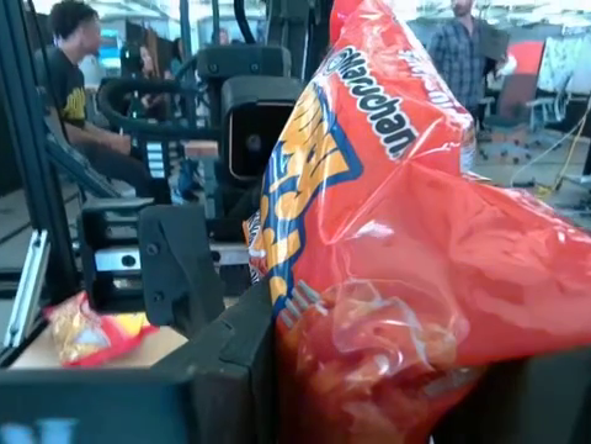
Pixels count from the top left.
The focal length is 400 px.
need distance pixel 9,43 to pixel 384,390
(1) 590 millimetres
(2) 1076 millimetres
(1)
Find out if pixel 395,211 is farther than 29 millimetres from the camera
(1) No
(2) Yes
(2)
which one closer to camera, pixel 9,43 or pixel 432,241?
(1) pixel 432,241
(2) pixel 9,43
(1)
Nearer to camera: pixel 554,122, or pixel 416,341?
(1) pixel 554,122
(2) pixel 416,341
(2)
